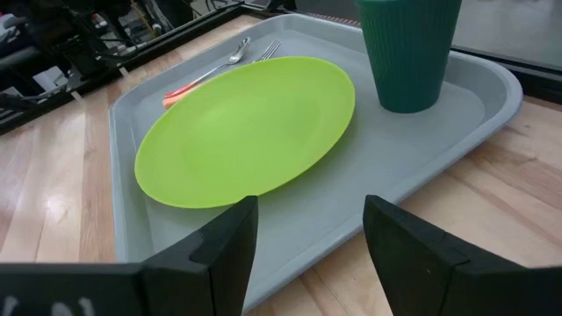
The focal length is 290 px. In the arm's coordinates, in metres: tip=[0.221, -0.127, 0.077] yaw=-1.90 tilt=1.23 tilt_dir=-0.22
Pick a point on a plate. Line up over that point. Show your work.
Plate: pixel (250, 127)
Where the gripper would land: (349, 309)
Error right in the picture ~ -0.078 m
Error up in the picture ~ 0.208 m
Picture right, in the arm's axes = (cos(yaw), sin(yaw)) = (cos(-1.90), sin(-1.90)) = (-0.323, -0.946)
Picture up, in the arm's axes = (-sin(yaw), cos(yaw)) = (0.946, -0.323)
Move = error right * picture right + error up * picture up = -0.078 * (-0.323, -0.946) + 0.208 * (0.946, -0.323) = (0.222, 0.007) m
Target = tip + move = (0.221, -0.127) + (0.222, 0.007) = (0.443, -0.120) m
Distance to move = sqrt(0.222**2 + 0.007**2) = 0.222 m
Lined up to begin with (within 0.02 m)? 0.222 >= 0.02, so no
